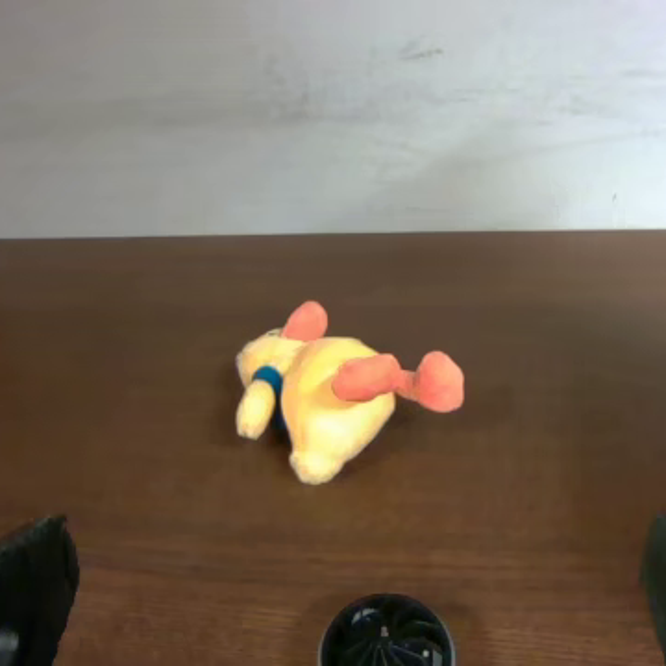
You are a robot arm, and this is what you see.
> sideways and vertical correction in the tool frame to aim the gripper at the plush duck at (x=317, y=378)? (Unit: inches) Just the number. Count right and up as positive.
(-1, -4)
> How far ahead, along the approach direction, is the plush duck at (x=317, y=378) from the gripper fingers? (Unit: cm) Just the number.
21
